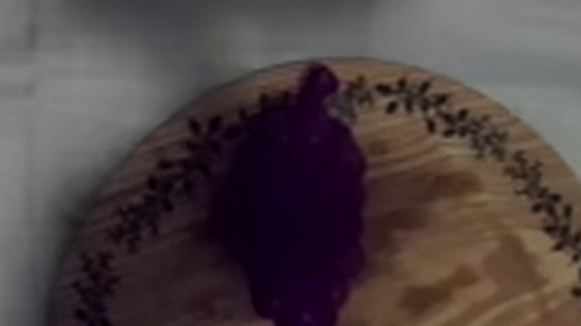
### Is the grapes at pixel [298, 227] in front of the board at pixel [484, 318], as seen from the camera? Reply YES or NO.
YES

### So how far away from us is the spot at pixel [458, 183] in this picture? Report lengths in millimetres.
393 millimetres

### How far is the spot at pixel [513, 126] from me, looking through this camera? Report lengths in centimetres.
39.6 centimetres

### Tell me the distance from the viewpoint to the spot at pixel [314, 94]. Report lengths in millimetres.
351 millimetres

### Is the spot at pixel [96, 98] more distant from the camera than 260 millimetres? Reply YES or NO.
YES

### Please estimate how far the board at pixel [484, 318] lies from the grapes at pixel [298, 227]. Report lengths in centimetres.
12.4 centimetres

